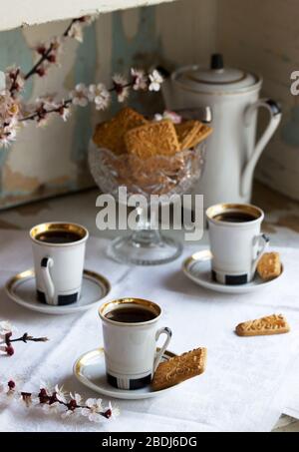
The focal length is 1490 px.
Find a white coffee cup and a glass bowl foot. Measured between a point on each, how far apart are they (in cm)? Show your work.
White coffee cup: pixel (132, 344), depth ~ 148.6 cm
Glass bowl foot: pixel (145, 248), depth ~ 181.6 cm
Gap across the image ~ 9.1 cm
Depth gap = 181.6 - 148.6 = 33.0 cm
Total distance = sqrt(gap across the image**2 + depth gap**2) = sqrt(9.1**2 + 33.0**2) = 34.2 cm
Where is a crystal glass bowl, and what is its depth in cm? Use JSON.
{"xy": [146, 186], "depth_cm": 173.9}
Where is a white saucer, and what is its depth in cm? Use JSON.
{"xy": [29, 300], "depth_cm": 166.3}
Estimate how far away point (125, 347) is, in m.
1.49
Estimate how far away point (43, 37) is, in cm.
185.5
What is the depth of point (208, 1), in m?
1.99
